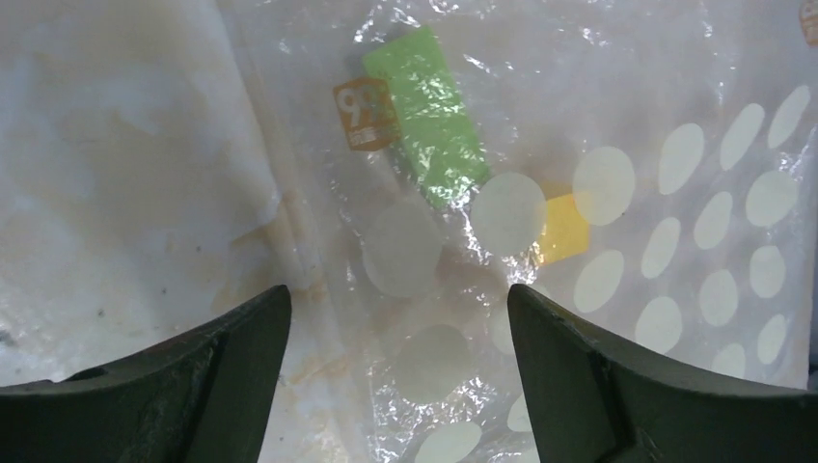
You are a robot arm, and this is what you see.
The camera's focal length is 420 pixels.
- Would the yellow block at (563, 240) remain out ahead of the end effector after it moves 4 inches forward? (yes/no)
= No
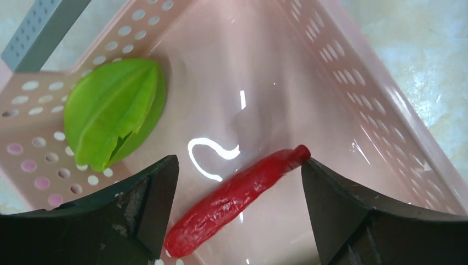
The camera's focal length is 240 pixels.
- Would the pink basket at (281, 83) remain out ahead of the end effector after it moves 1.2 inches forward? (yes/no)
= Yes
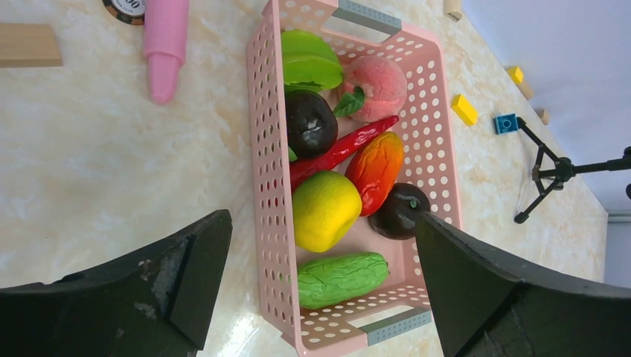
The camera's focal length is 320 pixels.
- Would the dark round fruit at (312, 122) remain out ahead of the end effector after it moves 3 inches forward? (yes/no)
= Yes
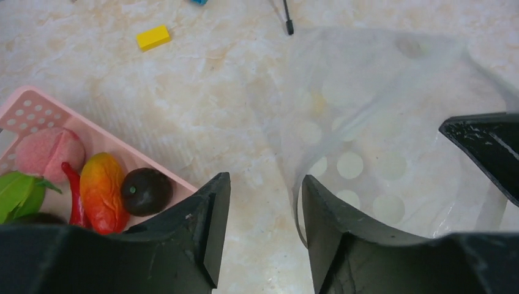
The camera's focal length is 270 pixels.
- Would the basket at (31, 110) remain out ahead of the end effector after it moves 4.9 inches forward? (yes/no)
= Yes
